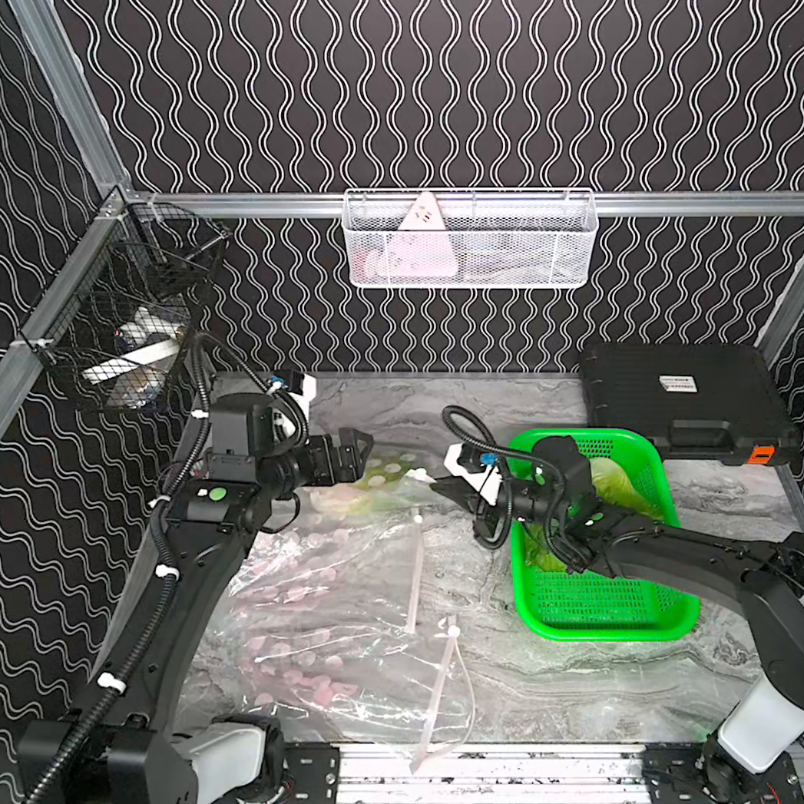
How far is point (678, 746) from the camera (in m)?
0.790
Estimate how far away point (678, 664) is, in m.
0.854
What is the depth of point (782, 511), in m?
1.022
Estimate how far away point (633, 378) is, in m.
1.119
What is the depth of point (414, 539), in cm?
97.9
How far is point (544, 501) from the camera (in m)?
0.694
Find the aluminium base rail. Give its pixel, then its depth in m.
(610, 774), 0.769 m
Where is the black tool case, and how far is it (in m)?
(721, 404), 1.090 m
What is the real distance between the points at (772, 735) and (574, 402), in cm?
72.4
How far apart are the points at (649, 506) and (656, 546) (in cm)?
32.9
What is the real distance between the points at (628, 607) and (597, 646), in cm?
8.2
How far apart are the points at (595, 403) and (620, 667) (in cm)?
47.8
